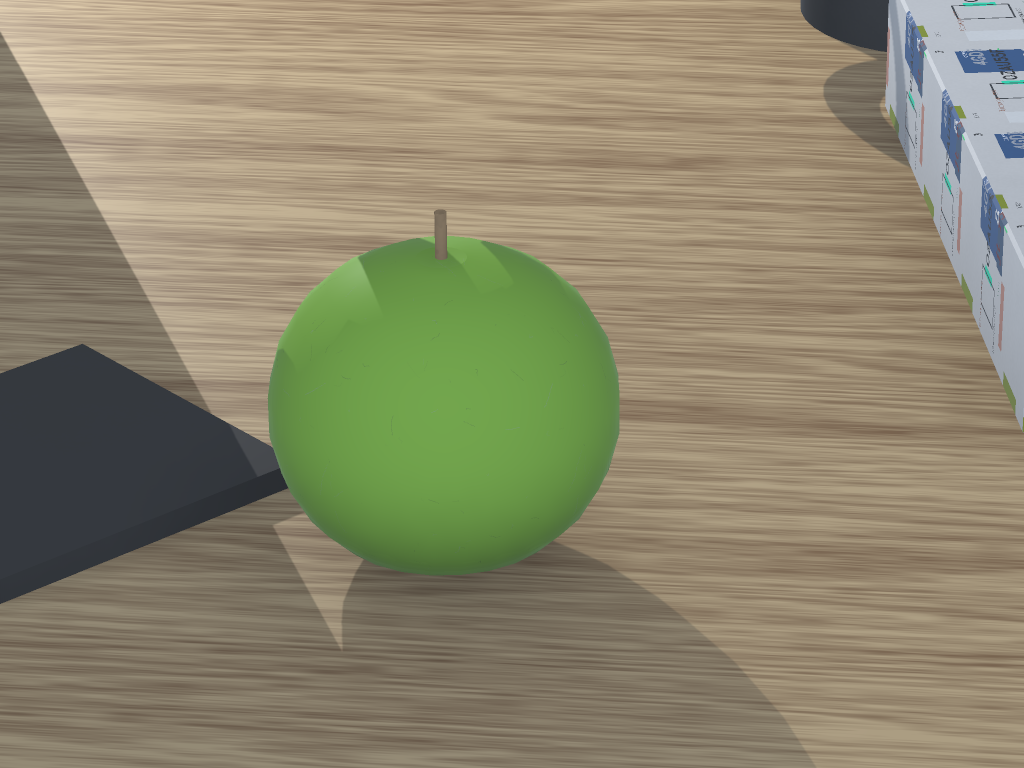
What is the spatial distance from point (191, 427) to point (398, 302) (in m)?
0.098

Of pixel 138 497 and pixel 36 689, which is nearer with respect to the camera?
pixel 36 689

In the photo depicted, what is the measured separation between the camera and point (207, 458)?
0.847 meters

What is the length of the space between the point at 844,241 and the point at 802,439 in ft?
0.357

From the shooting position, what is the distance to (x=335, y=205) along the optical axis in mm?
984

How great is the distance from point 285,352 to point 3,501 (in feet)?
0.259

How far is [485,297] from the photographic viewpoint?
0.780 m

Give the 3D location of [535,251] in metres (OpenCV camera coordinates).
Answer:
(0.006, -0.033, 0.957)

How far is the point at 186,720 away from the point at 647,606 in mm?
102

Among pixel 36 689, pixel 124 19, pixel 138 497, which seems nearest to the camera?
pixel 36 689

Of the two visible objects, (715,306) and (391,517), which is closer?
(391,517)

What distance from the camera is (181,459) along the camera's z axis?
2.777ft

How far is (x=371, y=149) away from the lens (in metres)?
1.017

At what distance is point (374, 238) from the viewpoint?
0.965m

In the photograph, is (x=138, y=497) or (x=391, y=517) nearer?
(x=391, y=517)

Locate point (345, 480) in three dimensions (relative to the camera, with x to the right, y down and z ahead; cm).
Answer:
(-3.4, 1.9, 77.9)

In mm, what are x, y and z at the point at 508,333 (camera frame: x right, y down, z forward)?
(-1, -10, 776)

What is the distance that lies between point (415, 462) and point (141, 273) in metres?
0.195

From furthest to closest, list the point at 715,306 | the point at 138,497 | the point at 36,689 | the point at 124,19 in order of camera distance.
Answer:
the point at 124,19 > the point at 715,306 > the point at 138,497 > the point at 36,689

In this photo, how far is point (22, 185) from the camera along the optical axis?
3.273ft

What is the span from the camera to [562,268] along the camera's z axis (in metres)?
0.948

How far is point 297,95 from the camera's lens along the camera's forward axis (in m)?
1.051

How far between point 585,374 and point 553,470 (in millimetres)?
21
